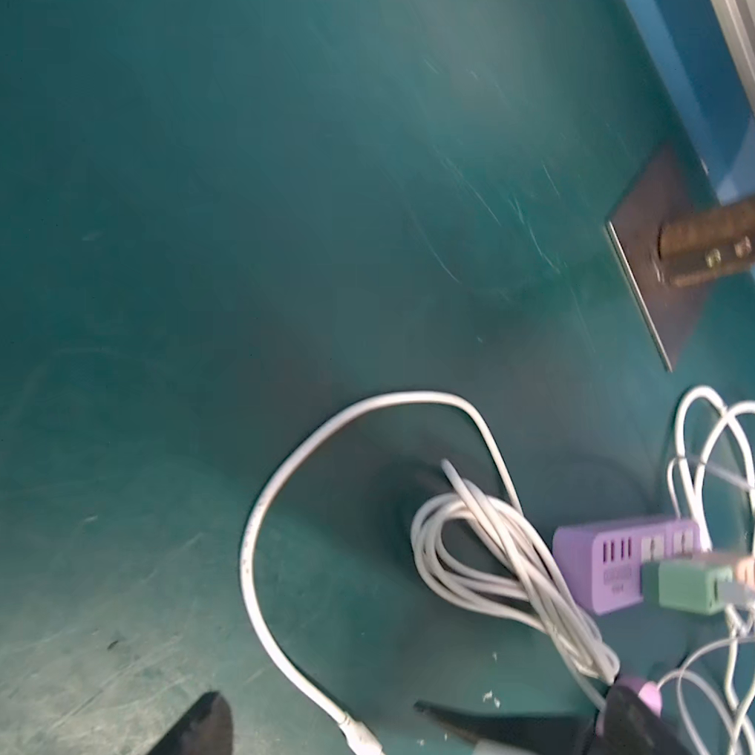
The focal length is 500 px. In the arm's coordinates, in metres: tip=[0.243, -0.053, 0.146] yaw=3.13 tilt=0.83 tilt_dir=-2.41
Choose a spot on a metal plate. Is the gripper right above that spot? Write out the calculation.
Metal plate: at (657, 201)
Going straight down, the gripper lands at: (205, 565)
Offset right in the image: about 0.362 m
Offset up in the image: about 0.237 m
Image right, in the arm's axes = (cos(yaw), sin(yaw)) = (cos(3.13), sin(3.13)) = (-1.000, 0.012)
Image up, in the arm's axes = (-sin(yaw), cos(yaw)) = (-0.012, -1.000)
Move = offset right * image right + offset up * image up = 0.362 * (-1.000, 0.012) + 0.237 * (-0.012, -1.000) = (-0.365, -0.233) m
New position = tip + move = (0.243, -0.053) + (-0.365, -0.233) = (-0.122, -0.286) m
Length of the move = sqrt((-0.365)^2 + (-0.233)^2) = 0.433 m
Lined up (within 0.02 m)? 0.433 >= 0.02, so no
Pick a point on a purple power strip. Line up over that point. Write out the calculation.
Purple power strip: at (602, 551)
Going straight down, the gripper lands at: (205, 565)
Offset right in the image: about 0.233 m
Offset up in the image: about -0.020 m (as if seen from straight overhead; perspective puts the point's pixel above the landing spot)
Image right, in the arm's axes = (cos(yaw), sin(yaw)) = (cos(3.13), sin(3.13)) = (-1.000, 0.012)
Image up, in the arm's axes = (-sin(yaw), cos(yaw)) = (-0.012, -1.000)
Move = offset right * image right + offset up * image up = 0.233 * (-1.000, 0.012) + (-0.020) * (-0.012, -1.000) = (-0.233, 0.023) m
New position = tip + move = (0.243, -0.053) + (-0.233, 0.023) = (0.010, -0.030) m
Length of the move = sqrt((-0.233)^2 + 0.023^2) = 0.234 m
Lined up to begin with (within 0.02 m)? 0.234 >= 0.02, so no
